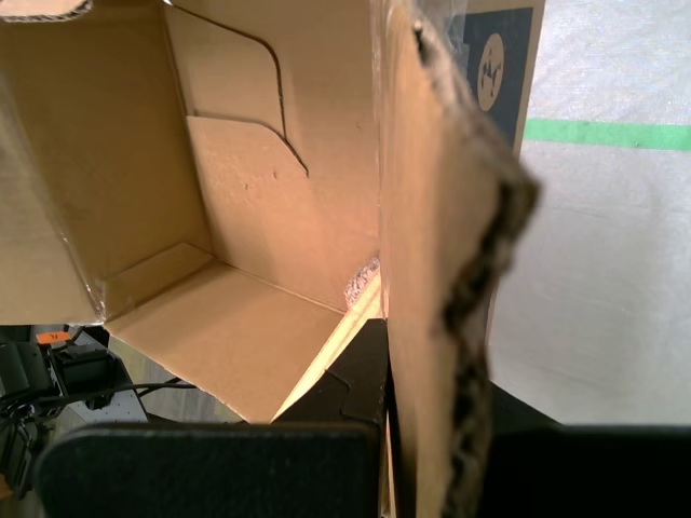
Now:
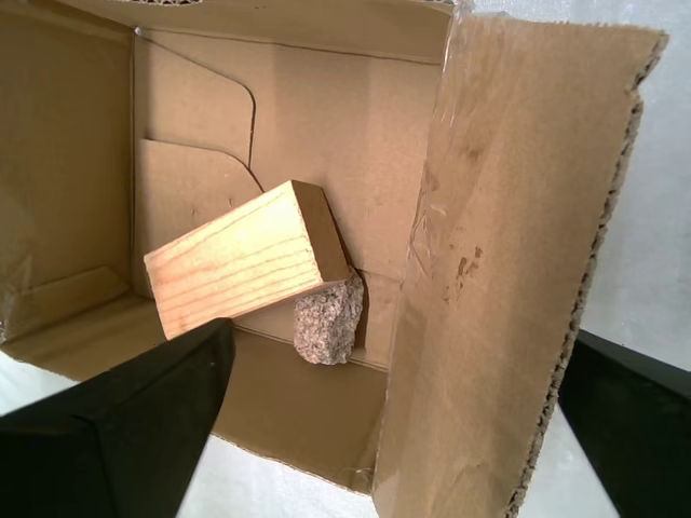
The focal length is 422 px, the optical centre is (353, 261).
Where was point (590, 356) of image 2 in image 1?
on the gripper
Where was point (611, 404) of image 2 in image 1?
on the gripper
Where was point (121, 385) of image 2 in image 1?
on the gripper
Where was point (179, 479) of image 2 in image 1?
on the gripper
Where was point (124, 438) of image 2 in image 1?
on the gripper
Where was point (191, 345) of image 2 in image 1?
on the gripper
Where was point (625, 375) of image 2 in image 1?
on the gripper
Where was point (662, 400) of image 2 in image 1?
on the gripper
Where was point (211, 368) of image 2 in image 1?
on the gripper
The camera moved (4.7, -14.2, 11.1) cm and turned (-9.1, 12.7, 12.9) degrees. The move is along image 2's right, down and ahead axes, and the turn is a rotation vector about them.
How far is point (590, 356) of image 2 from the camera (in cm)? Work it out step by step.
In image 1: it moves with the camera, so can't triangulate
Depth ~ 8.7 cm
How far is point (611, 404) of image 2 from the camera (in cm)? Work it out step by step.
In image 1: it moves with the camera, so can't triangulate
Depth ~ 8.2 cm
